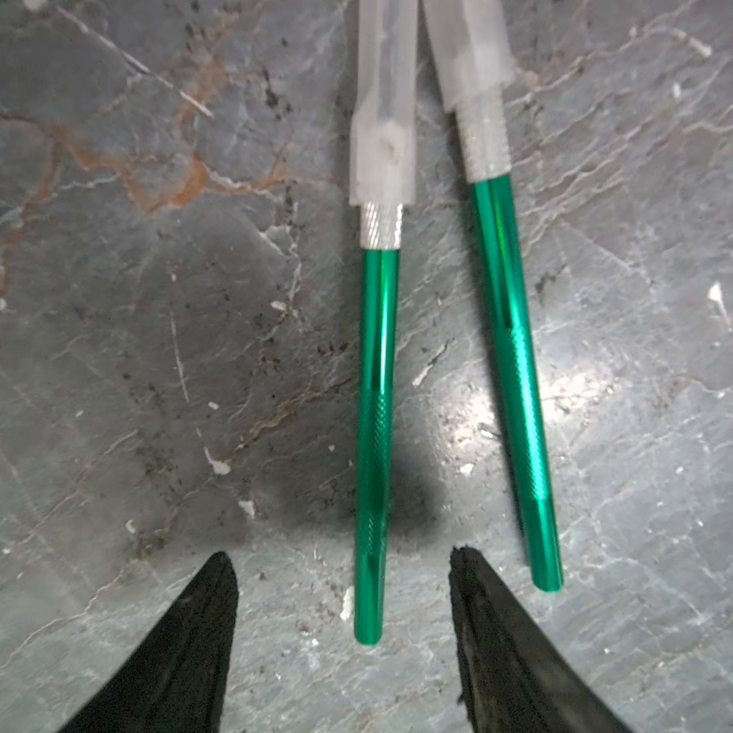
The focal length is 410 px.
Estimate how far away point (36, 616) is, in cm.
11.0
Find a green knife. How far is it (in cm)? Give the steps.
Pixel: (372, 413)
Edges: (368, 644), (381, 250)
Span in pixels = sqrt((381 - 368)^2 + (644 - 250)^2) = 394 px
Real span ≈ 9.3 cm
Depth = focal length * real span / span in pixels = 410 * 9.3 / 394 = 9.7 cm
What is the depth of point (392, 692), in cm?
12.0
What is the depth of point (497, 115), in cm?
7.3
